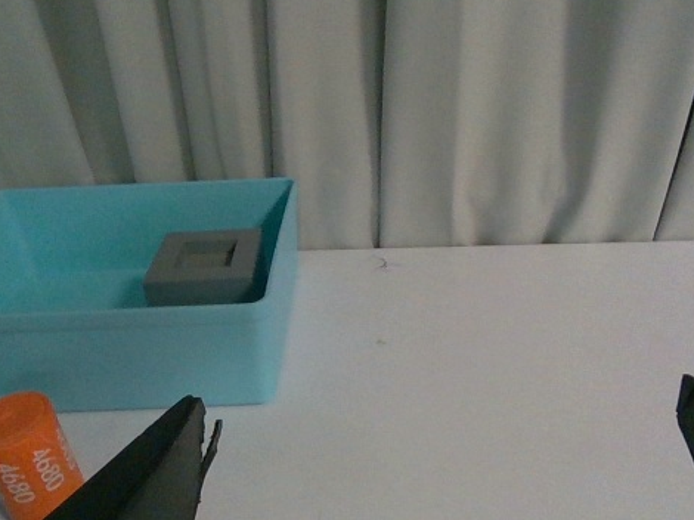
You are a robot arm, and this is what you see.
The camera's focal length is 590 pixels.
Input: Find the gripper-frame vertical offset from the pointing axis to the orange cylinder at (14, 435). In m, please.
Output: down 0.191 m
Input: Quick check: fingertips to the orange cylinder at (14, 435), along the approach axis, how far, in m?
Output: 0.175 m
Input: Which way to the orange cylinder at (14, 435) from the tool tip, left or right?
Output: left
